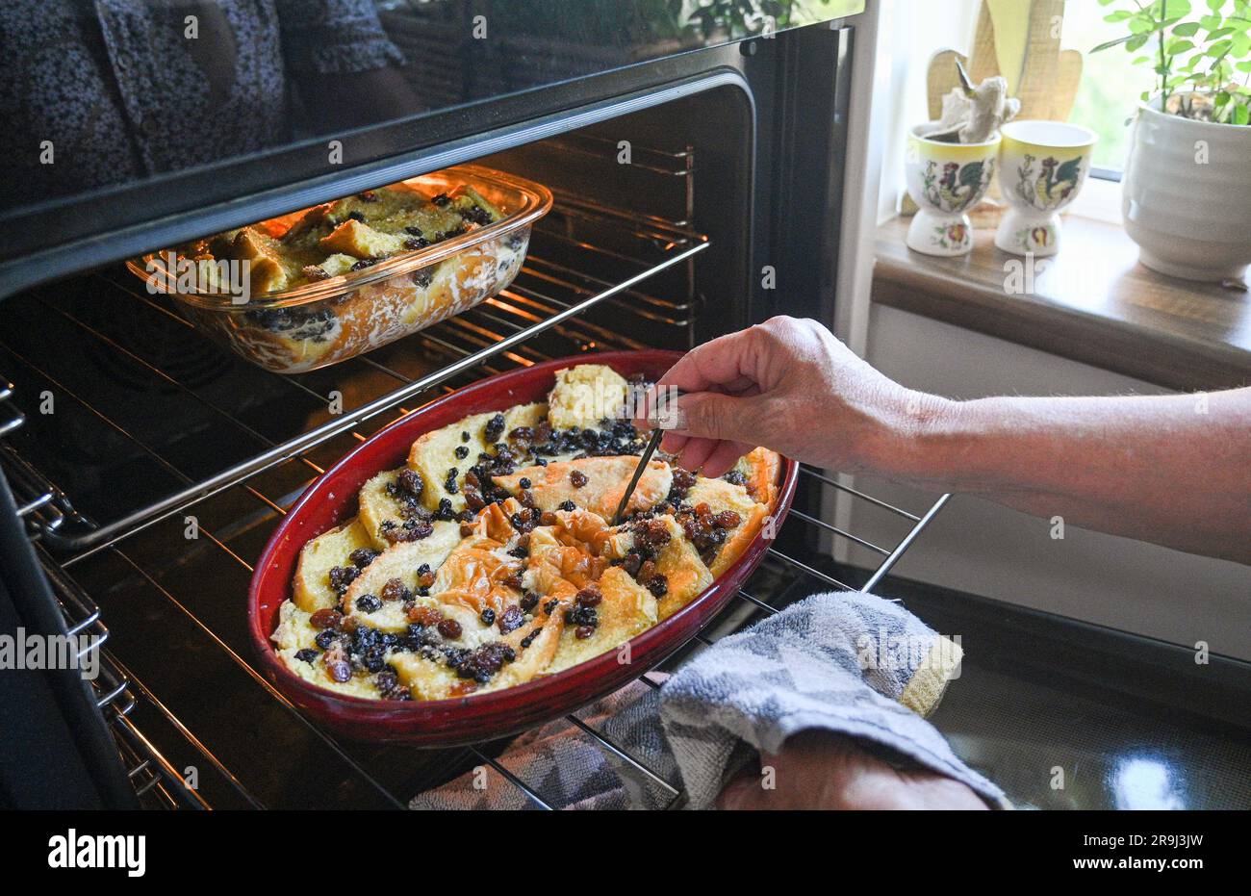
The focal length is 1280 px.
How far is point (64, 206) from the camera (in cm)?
50.0
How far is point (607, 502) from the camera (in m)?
0.781
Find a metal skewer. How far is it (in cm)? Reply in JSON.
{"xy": [651, 446], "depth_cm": 75.2}
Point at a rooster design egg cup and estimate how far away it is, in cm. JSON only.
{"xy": [1039, 182], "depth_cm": 98.3}
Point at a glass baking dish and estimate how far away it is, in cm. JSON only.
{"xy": [367, 290], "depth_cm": 71.4}
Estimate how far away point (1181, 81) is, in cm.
96.0
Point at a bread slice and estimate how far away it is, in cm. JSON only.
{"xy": [595, 486], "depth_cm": 79.2}
